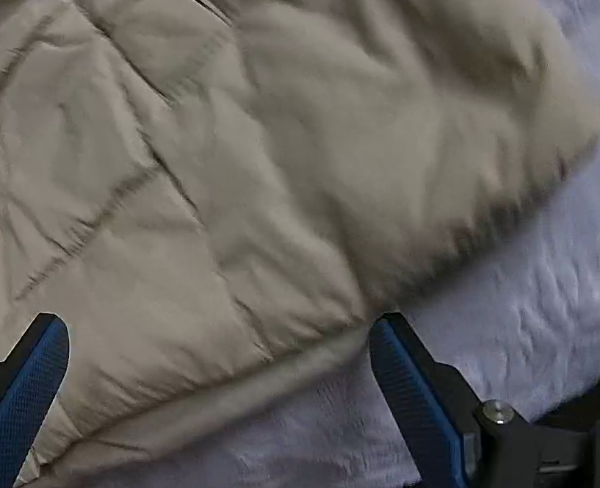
Query: depth from camera for the jacket @ (201, 112)
(Unit: millimeters)
Result: 141 mm
Query: Pixel (16, 428): more than 40 mm from the lens or not?
Result: Yes
Query: Is pixel (515, 92) nearer the camera than pixel (428, 291), or is it the reverse?
Result: Pixel (515, 92)
Query: What's the 3D distance pixel (506, 463) to the jacket @ (201, 112) in millimeters?
Result: 131 mm
Query: What's the z-distance of pixel (377, 297) from the camera in millimeters?
Result: 124 mm
Query: whether pixel (506, 463) is farther from the viewer than pixel (389, 237)
Result: No
